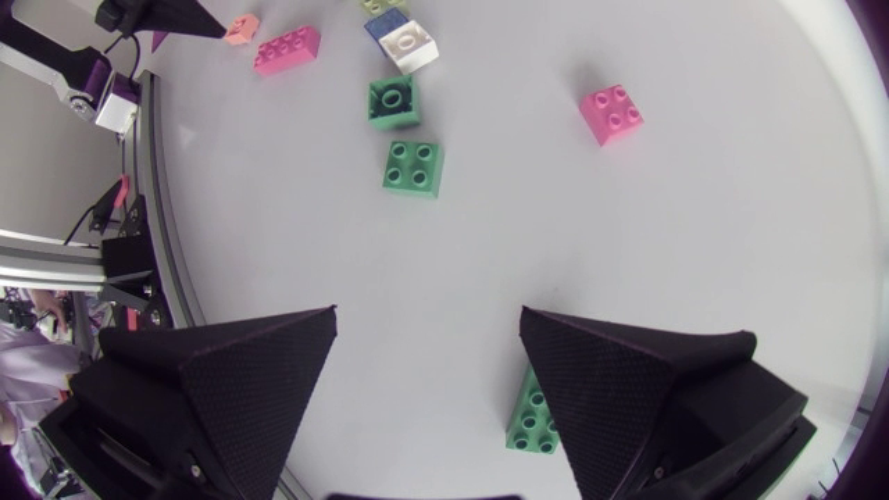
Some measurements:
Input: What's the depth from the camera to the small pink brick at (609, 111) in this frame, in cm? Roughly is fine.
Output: I'd estimate 17 cm.
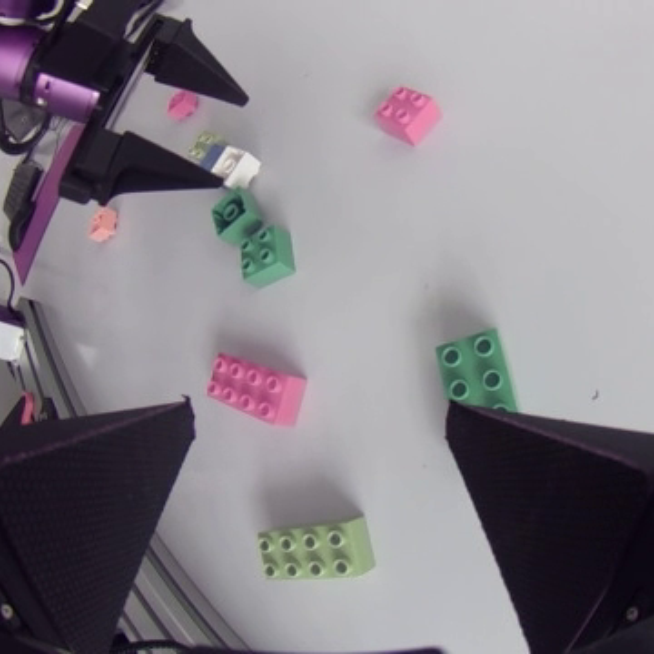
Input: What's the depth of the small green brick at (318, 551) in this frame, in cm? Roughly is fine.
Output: I'd estimate 19 cm.
